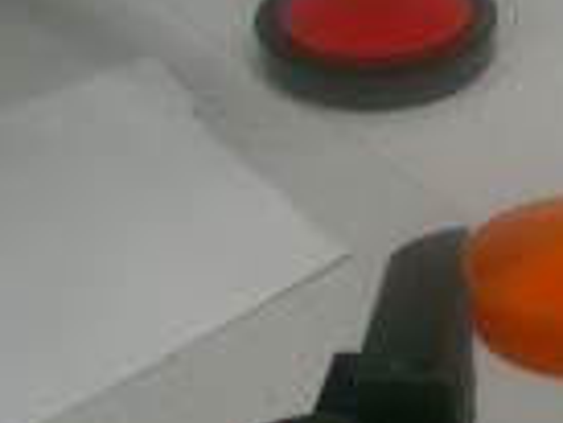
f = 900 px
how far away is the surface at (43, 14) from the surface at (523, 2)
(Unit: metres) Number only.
0.149
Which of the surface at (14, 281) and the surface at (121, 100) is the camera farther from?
surface at (121, 100)
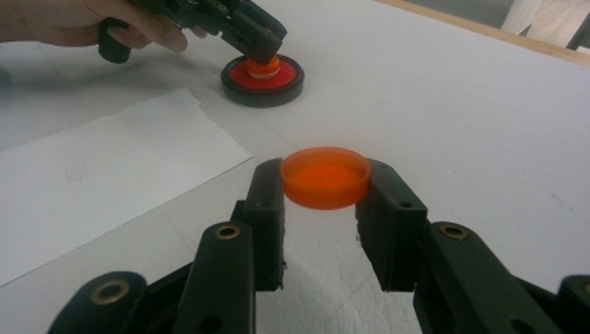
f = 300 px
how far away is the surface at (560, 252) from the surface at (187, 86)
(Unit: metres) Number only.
0.272
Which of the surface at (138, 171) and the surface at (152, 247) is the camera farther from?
surface at (138, 171)
